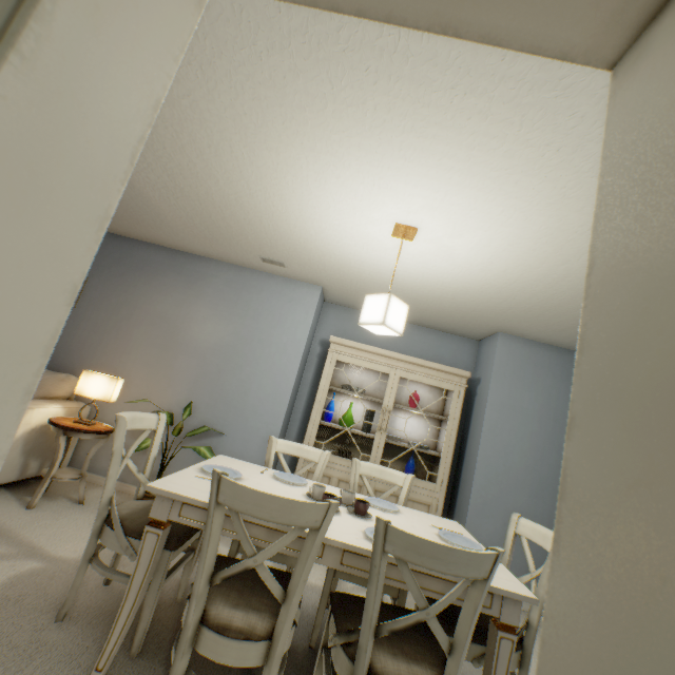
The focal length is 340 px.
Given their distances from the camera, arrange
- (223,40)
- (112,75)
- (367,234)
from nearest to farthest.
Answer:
(112,75) < (223,40) < (367,234)

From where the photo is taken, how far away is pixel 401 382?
12.7ft

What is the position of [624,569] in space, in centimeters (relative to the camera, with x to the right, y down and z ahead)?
(33, 27, 39)

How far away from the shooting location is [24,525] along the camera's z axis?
228 centimetres

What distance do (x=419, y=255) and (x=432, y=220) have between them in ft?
1.51

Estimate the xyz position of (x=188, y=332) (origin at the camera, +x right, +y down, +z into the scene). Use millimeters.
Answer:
(-1577, -50, 3566)

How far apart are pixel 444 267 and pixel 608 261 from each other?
205cm

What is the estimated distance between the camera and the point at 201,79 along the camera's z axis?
1474mm

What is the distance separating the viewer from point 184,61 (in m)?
1.41

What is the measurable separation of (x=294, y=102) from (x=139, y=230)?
2744 millimetres

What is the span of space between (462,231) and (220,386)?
8.74ft

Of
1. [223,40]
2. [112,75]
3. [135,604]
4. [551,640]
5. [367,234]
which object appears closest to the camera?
[551,640]

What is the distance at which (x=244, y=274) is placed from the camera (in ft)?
12.1

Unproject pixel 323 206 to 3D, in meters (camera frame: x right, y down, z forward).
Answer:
(-0.09, -0.84, 2.17)

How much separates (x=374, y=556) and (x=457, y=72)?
1710 mm

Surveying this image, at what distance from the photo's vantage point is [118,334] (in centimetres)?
356

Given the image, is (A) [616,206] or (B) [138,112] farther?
(B) [138,112]

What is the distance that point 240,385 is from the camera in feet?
11.3

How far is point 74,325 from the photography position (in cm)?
358

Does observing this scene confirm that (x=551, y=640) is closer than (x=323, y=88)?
Yes

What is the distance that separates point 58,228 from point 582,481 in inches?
34.5

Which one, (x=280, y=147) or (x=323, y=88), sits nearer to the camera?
(x=323, y=88)

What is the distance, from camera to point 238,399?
3.43 meters
